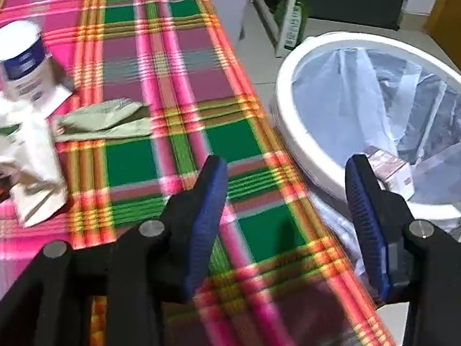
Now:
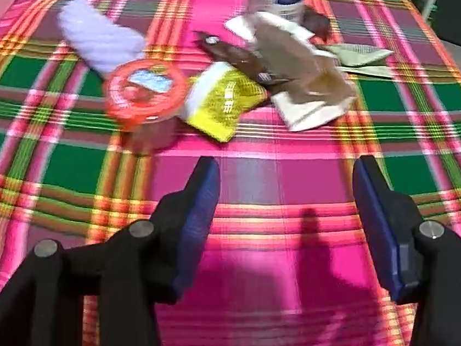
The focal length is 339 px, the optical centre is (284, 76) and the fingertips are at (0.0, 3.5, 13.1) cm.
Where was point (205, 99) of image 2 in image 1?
out of view
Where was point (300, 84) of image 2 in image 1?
[18, 179]
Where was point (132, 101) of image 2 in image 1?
out of view
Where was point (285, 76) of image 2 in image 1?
[4, 171]
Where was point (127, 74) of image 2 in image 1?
out of view
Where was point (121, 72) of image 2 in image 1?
out of view
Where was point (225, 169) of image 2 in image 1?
out of view
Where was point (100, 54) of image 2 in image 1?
out of view
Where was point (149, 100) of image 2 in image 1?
out of view
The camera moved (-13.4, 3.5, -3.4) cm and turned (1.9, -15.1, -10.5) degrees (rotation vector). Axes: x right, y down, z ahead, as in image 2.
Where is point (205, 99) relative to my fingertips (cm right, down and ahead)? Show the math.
Same point in image 1: out of view, so can't triangulate
Depth ≈ 19.8 cm
Right of the camera = (x - centre x) × depth / focal length = (205 - 284) × 19.8 / 339 = -4.6 cm
Down from the camera = (y - centre y) × depth / focal length = (99 - 76) × 19.8 / 339 = 1.3 cm
From the fingertips = (right, down, depth) - fingertips = (-4.6, 1.3, 19.8) - (0.0, 3.5, 13.1) = (-4.6, -2.2, 6.7) cm
Is that point where the fingertips would close? no
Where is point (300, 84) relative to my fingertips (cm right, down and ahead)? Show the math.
Same point in image 1: (18, 179)
Lens distortion: too large to triangulate
Depth ≈ 21.7 cm
Right of the camera = (x - centre x) × depth / focal length = (300 - 284) × 21.7 / 339 = 1.0 cm
Down from the camera = (y - centre y) × depth / focal length = (84 - 76) × 21.7 / 339 = 0.5 cm
From the fingertips = (right, down, depth) - fingertips = (1.0, 0.5, 21.7) - (0.0, 3.5, 13.1) = (1.0, -3.0, 8.6) cm
Is that point where the fingertips would close? no
